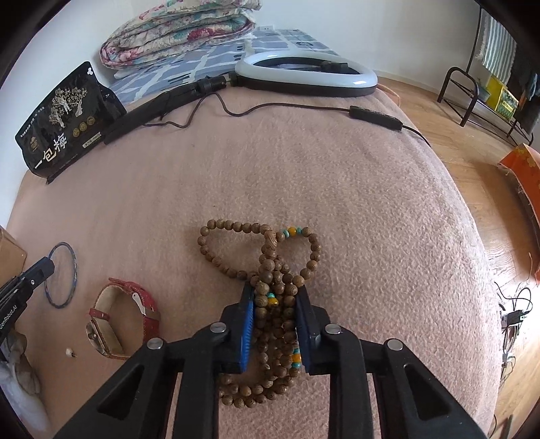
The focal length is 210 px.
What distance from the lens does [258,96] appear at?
0.789 ft

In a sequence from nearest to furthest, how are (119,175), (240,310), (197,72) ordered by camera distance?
(240,310) < (119,175) < (197,72)

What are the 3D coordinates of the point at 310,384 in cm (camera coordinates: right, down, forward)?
(2.3, 8.7, 9.6)

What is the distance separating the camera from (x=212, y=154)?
7.33 inches

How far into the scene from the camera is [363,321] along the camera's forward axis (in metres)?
0.11

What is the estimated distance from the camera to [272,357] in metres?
0.10

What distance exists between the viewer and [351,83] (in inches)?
8.69

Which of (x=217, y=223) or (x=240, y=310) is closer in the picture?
(x=240, y=310)

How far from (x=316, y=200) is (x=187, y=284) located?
11.0cm

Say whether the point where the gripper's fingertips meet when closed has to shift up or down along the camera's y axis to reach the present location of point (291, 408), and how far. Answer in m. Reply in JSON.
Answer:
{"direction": "down", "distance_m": 0.065}

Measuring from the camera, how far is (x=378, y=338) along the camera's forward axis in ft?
0.34

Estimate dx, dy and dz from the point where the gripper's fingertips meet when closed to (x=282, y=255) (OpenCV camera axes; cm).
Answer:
(0.6, -2.3, 0.4)

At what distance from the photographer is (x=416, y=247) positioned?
130mm

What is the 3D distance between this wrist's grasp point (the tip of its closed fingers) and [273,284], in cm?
2.0

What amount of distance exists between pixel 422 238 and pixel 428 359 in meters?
0.09

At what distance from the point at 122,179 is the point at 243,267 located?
0.594ft

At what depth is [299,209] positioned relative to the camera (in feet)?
0.49

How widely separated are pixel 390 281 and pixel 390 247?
26mm

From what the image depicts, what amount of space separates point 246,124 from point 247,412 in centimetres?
25.7

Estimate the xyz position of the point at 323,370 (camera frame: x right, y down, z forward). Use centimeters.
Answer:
(2.0, 5.2, 6.5)

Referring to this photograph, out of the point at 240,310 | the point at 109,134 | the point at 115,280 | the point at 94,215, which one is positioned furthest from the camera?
the point at 109,134

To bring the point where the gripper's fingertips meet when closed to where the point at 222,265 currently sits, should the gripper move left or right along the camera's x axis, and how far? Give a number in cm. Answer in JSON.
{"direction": "left", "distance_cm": 3.2}

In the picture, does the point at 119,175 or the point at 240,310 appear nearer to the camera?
the point at 240,310

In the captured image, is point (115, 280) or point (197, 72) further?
point (197, 72)

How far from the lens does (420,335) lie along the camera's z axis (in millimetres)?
101

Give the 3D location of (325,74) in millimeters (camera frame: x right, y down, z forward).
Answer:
(74, -218, 214)
